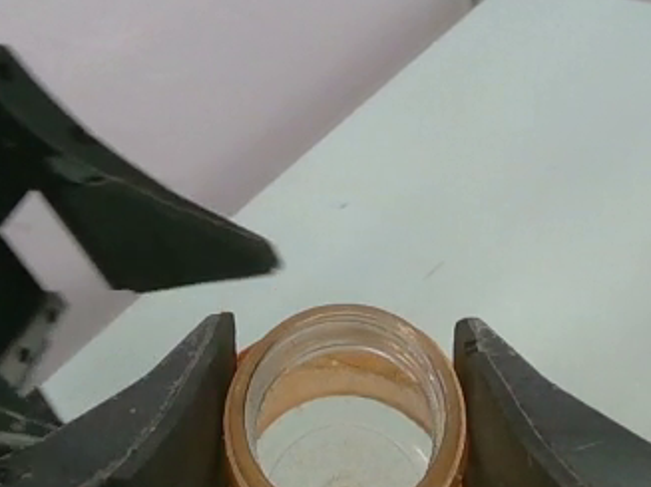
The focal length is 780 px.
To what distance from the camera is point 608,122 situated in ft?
2.30

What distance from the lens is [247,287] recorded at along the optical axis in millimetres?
737

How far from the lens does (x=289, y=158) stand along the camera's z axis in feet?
2.99

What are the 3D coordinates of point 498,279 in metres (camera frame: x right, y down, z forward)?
(0.141, 0.029, 0.629)

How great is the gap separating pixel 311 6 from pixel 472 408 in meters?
0.78

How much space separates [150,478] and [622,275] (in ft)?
1.83

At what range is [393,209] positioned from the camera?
734 mm

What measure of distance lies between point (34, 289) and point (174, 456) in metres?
0.22

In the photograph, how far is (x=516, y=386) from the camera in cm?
10.5

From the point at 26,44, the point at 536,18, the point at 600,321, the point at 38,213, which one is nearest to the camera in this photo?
the point at 600,321

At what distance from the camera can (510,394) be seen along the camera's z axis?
0.335 feet

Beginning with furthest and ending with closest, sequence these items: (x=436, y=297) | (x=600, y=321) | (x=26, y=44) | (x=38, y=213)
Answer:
1. (x=38, y=213)
2. (x=26, y=44)
3. (x=436, y=297)
4. (x=600, y=321)

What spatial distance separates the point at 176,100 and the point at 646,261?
477 millimetres

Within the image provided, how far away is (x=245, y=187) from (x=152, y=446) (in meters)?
0.81

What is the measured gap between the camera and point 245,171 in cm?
88.4

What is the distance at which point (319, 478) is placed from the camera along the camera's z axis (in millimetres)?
142

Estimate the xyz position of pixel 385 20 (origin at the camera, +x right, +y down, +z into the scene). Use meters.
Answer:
(0.071, -0.262, 0.916)

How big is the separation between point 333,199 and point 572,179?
0.23 metres

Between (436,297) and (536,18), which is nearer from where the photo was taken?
(436,297)

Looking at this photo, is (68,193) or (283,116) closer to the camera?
(68,193)

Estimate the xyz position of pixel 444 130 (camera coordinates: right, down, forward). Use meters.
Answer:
(0.121, -0.115, 0.785)

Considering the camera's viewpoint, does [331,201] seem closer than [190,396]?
No

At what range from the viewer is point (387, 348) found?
14.4cm
